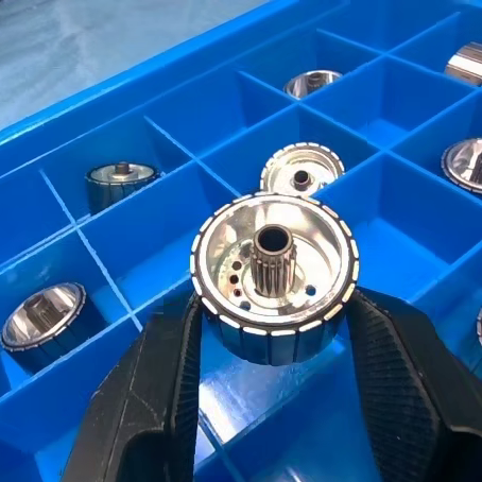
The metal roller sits 3.6 in from the camera.
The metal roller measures 1.4 in across.
